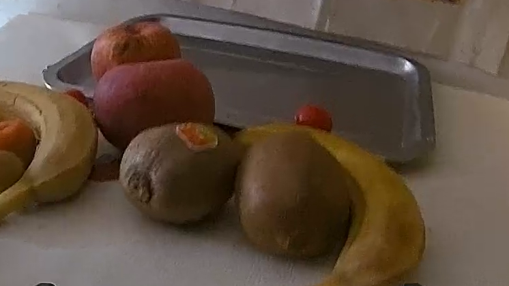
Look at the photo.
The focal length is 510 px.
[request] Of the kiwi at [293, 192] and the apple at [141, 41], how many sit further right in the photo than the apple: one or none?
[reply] one
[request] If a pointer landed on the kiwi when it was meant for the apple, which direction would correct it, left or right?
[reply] left
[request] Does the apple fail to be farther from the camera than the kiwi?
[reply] no
